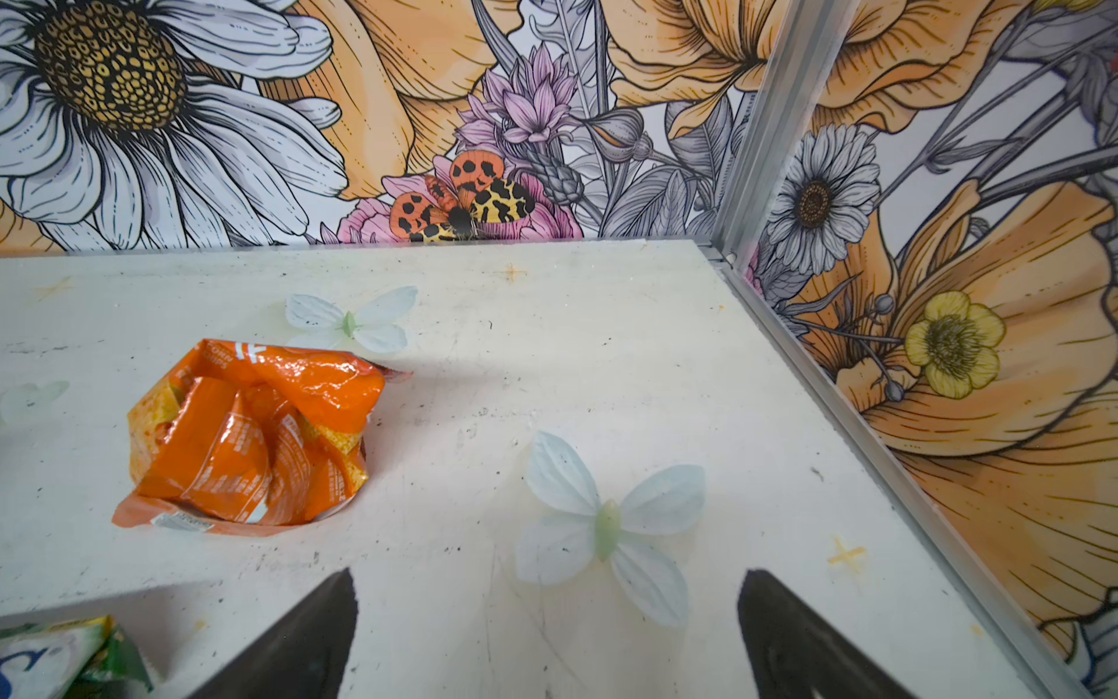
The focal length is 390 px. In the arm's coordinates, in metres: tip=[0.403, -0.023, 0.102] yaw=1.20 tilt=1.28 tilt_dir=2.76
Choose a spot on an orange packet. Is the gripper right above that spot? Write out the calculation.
Orange packet: at (246, 428)
Where the gripper would land: (537, 683)
Gap right in the picture ≈ -0.115 m
Gap up in the picture ≈ 0.064 m
Picture right, in the arm's axes = (cos(yaw), sin(yaw)) = (cos(1.20), sin(1.20)) = (0.362, 0.932)
Picture up, in the arm's axes = (-sin(yaw), cos(yaw)) = (-0.932, 0.362)
Move = gap right * picture right + gap up * picture up = -0.115 * (0.362, 0.932) + 0.064 * (-0.932, 0.362) = (-0.101, -0.084) m
Target = tip + move = (0.403, -0.023) + (-0.101, -0.084) = (0.302, -0.107) m
Distance to move = sqrt((-0.101)^2 + (-0.084)^2) = 0.131 m
Lined up (within 0.02 m)? 0.131 >= 0.02, so no
